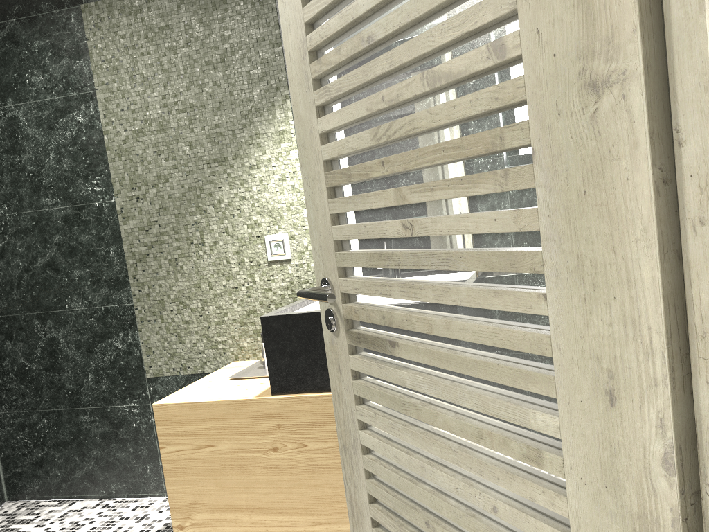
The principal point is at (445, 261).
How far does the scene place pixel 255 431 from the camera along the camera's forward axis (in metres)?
2.43

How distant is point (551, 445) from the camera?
997 mm

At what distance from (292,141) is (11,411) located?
2293 millimetres

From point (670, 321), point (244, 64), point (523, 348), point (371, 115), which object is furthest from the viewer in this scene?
point (244, 64)

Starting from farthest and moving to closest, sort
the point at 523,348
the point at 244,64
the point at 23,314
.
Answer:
the point at 23,314 > the point at 244,64 > the point at 523,348

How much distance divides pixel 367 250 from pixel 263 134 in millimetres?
1802

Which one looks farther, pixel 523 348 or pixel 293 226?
pixel 293 226

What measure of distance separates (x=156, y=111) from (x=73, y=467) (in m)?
2.04

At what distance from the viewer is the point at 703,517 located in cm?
78

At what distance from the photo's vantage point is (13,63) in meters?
3.17

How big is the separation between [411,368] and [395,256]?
254 millimetres

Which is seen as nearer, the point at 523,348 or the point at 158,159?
the point at 523,348

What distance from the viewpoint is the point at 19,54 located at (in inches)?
124

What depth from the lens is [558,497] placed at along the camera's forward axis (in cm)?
97

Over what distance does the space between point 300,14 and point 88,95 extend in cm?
223

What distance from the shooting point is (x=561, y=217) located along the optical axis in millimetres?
877

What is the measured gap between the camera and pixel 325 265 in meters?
1.56

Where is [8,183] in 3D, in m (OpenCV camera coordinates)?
(-2.35, -0.42, 3.26)

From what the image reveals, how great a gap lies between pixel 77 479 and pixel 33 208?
1.52 m

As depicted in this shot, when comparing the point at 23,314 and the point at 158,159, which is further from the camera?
the point at 23,314

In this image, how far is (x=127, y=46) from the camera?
3.04 meters

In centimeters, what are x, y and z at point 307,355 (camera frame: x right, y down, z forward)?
(-54, 37, 237)

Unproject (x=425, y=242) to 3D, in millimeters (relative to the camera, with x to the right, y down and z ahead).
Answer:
(-39, -37, 1210)
